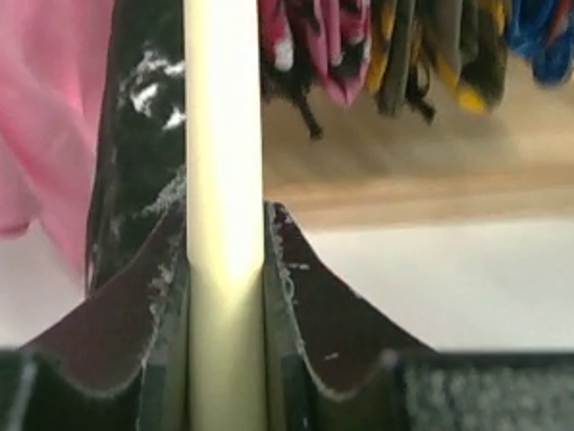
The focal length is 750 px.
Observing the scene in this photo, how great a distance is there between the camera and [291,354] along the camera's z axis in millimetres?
79

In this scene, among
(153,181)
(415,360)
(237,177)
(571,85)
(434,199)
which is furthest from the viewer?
(571,85)

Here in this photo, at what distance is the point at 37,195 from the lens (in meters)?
0.487

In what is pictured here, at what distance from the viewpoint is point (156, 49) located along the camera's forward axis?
22.9 cm

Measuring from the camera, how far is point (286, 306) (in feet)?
0.309

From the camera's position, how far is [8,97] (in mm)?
448

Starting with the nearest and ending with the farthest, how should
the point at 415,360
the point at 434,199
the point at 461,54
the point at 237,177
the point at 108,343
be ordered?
the point at 415,360 < the point at 108,343 < the point at 237,177 < the point at 461,54 < the point at 434,199

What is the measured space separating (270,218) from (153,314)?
0.156 feet

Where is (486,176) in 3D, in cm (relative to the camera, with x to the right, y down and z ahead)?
(16.7, -3.6, 65.1)

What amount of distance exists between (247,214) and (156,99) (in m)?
0.117

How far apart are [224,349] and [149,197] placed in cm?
9.7

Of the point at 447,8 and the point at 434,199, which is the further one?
the point at 434,199

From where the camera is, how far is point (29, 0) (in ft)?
1.682

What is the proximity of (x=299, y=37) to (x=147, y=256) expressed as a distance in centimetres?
43.5

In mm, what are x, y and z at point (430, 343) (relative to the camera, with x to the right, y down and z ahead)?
(109, 97, 608)

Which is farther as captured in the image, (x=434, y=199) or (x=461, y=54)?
(x=434, y=199)

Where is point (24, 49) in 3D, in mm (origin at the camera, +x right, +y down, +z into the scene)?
(-186, -117, 507)

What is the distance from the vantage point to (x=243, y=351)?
107 millimetres

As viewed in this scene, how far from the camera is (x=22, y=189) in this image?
45.5cm

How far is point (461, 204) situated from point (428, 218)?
1.21 inches

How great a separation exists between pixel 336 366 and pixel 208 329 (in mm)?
36

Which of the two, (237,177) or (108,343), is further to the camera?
(237,177)

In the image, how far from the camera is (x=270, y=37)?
20.35 inches
